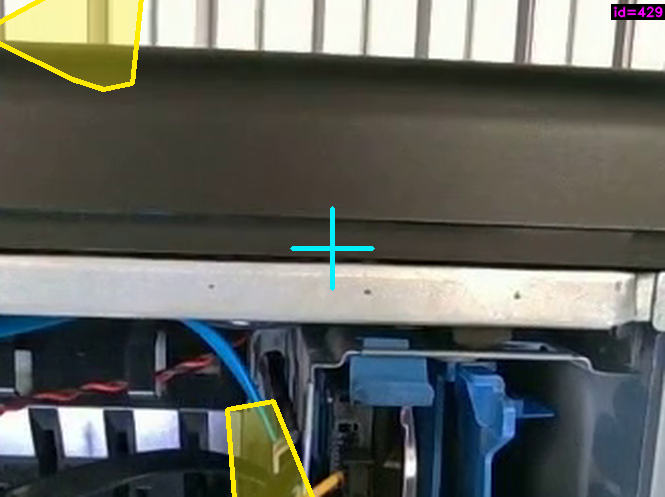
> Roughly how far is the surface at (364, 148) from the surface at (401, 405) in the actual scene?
About 5.3 centimeters, straight-line.
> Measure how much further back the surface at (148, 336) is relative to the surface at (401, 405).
Around 4.5 centimeters deeper.
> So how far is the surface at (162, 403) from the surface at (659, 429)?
approx 12.3 centimeters
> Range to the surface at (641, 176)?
Approximately 14.9 centimeters.
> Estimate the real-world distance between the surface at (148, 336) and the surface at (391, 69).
About 9.8 centimeters.
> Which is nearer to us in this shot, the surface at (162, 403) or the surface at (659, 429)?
That would be the surface at (659, 429).
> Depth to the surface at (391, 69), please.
15.0 centimeters.
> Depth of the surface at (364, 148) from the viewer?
14.4 centimeters from the camera.
